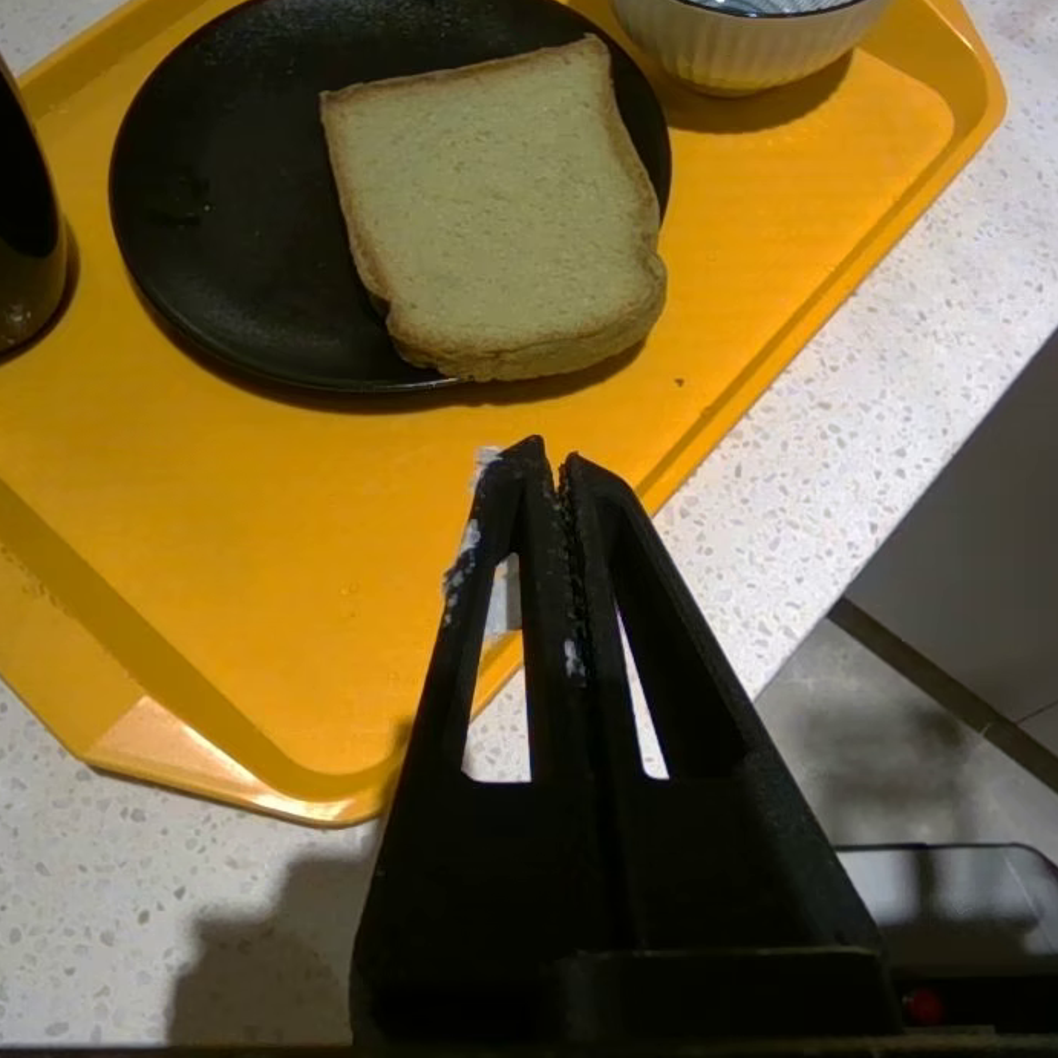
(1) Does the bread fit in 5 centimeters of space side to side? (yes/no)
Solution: No.
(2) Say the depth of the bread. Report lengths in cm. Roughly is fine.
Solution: 35 centimeters.
